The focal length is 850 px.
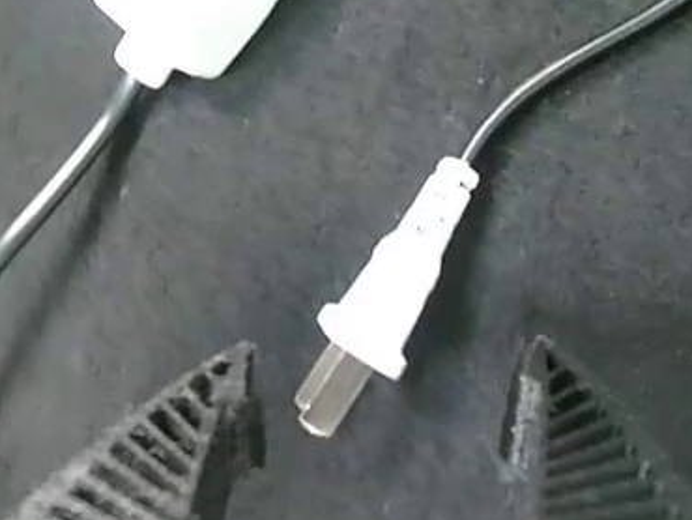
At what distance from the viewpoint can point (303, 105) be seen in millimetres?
170

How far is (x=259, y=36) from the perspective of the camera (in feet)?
0.574

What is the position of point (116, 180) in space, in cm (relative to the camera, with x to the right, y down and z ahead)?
(-5.1, -1.8, 18.9)

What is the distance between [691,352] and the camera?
14.0 centimetres

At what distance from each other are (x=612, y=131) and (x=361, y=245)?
0.050 metres

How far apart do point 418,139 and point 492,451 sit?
59 mm

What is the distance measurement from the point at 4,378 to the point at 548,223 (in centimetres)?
13.1

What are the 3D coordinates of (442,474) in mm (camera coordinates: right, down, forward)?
(18, 39, 156)

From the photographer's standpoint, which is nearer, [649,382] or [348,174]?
[649,382]

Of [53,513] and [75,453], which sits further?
[75,453]

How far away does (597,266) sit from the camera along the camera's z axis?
147mm

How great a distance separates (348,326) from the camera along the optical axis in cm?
14.6

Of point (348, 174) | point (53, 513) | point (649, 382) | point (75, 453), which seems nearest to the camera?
point (53, 513)

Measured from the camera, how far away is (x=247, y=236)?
0.174 m

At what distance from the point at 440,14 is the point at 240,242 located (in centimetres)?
6.0

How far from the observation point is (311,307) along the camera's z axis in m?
0.168

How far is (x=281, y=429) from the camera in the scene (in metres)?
0.170

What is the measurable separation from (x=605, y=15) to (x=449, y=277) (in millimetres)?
53

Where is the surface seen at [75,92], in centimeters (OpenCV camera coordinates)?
(-6.2, -3.8, 19.4)

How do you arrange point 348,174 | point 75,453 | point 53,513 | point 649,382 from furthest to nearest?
point 75,453 > point 348,174 > point 649,382 > point 53,513

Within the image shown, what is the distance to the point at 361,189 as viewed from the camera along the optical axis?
165mm

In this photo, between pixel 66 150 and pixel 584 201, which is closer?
pixel 584 201

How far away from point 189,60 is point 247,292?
4.8cm
